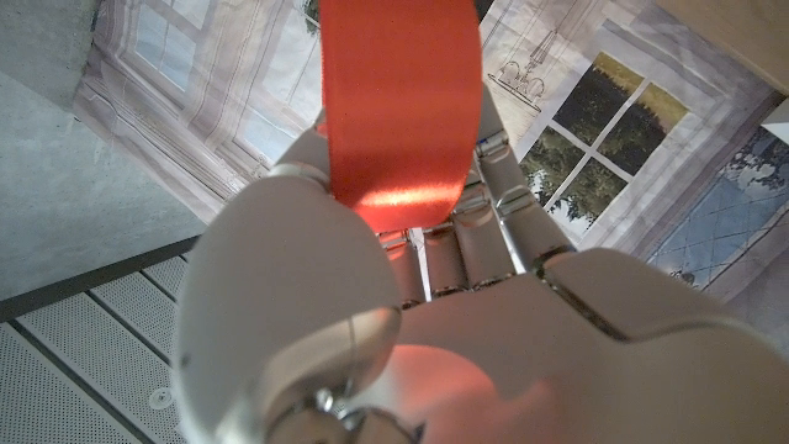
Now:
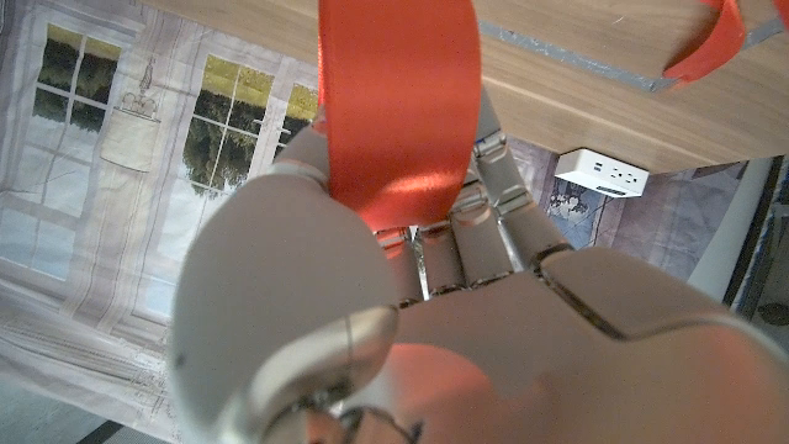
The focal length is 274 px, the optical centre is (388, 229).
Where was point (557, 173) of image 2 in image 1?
[767, 121]
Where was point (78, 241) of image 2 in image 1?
[197, 54]
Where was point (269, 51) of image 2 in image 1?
out of view
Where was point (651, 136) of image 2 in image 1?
out of view
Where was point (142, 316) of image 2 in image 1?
[239, 145]
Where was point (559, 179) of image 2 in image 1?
[763, 132]
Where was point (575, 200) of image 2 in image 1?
[769, 169]
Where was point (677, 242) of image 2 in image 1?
out of view
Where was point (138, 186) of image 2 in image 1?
[255, 9]
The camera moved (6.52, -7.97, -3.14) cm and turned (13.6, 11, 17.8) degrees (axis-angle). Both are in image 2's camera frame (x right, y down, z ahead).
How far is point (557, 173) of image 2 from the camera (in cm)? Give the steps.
Match in image 1: (767, 121)
Lens distortion: small, but non-square pixels can throw off triangulation
Depth ≈ 58.2 cm
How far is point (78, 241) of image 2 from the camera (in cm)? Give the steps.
Match in image 1: (197, 54)
Lens distortion: small, but non-square pixels can throw off triangulation
Depth ≈ 61.4 cm
